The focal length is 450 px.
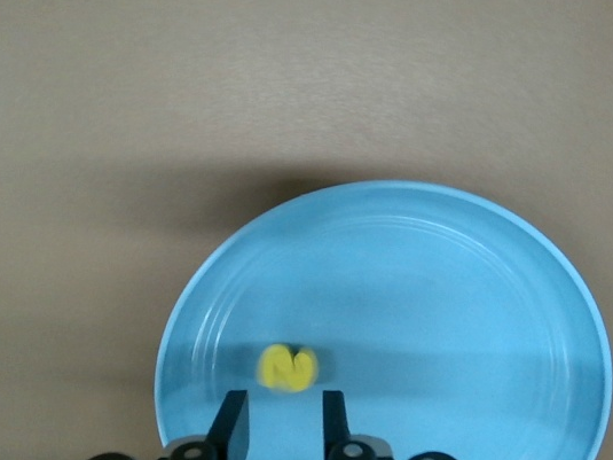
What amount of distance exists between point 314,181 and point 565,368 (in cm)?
13.9

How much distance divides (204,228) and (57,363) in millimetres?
99

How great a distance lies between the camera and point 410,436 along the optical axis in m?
0.207

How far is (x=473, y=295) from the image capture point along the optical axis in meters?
0.195

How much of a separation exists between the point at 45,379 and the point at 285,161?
15.7 cm

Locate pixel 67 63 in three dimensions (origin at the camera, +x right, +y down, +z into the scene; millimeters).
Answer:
(-98, -68, 185)

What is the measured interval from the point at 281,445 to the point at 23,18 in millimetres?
215

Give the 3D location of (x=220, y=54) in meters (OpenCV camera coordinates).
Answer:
(-0.035, -0.071, 0.184)

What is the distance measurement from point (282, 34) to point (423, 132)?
0.231 feet

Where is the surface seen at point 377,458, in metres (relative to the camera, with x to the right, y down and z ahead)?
(0.019, 0.063, 0.118)

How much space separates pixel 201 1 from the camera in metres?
0.180

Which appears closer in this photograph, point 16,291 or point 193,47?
point 193,47

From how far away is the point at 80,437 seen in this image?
0.217 metres

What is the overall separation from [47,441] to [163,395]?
0.274 ft

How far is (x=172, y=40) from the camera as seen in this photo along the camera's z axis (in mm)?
183

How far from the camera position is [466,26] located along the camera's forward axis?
0.181 m

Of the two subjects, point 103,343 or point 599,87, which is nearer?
point 599,87

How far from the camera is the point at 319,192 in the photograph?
0.173 m

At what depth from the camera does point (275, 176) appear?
0.633ft

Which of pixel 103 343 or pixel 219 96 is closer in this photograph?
pixel 219 96

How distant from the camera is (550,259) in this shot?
0.583ft
